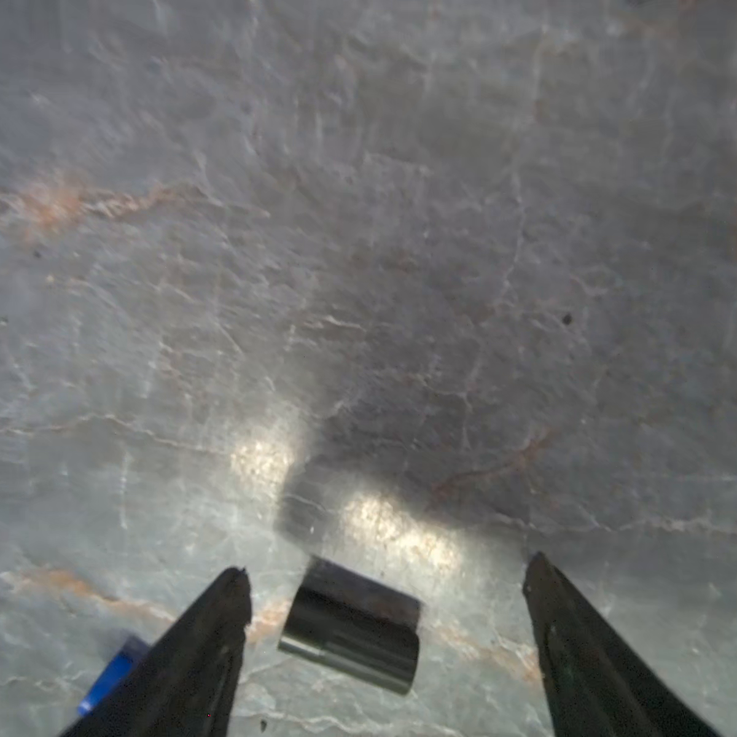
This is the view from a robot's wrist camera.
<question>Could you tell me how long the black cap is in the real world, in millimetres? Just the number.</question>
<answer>36</answer>
